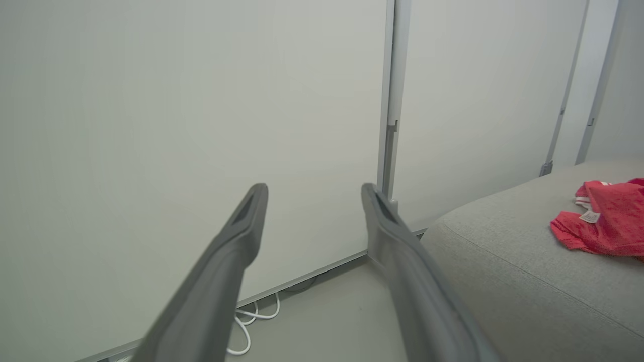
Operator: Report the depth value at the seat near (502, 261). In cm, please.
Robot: Maybe 39.1 cm.
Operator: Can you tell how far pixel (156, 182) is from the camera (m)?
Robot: Looks like 0.474 m.
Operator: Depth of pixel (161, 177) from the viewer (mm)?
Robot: Roughly 476 mm from the viewpoint.
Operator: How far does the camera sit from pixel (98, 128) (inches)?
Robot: Its depth is about 16.1 in.
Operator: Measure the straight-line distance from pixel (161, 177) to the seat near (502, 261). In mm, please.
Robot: Roughly 632 mm.
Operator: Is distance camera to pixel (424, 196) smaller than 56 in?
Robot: yes
